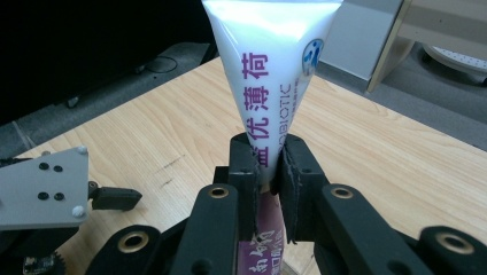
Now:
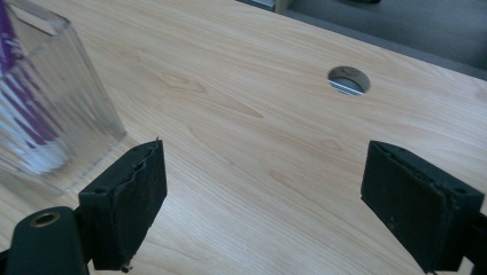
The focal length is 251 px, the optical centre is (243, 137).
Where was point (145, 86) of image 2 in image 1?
hidden
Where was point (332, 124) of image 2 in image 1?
out of view
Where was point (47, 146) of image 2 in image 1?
out of view
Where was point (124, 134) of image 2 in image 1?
out of view
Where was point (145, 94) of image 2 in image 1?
hidden
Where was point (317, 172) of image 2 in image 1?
out of view
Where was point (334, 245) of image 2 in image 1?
out of view
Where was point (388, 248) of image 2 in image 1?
out of view
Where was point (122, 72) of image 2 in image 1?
hidden
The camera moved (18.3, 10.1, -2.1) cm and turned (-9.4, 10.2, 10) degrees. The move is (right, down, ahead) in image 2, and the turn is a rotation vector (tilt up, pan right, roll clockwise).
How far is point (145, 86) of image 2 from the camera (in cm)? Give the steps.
Match in image 1: hidden, so can't triangulate
Estimated depth ≈ 28.4 cm
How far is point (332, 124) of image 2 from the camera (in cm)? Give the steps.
Match in image 1: out of view, so can't triangulate
Estimated depth ≈ 25.8 cm
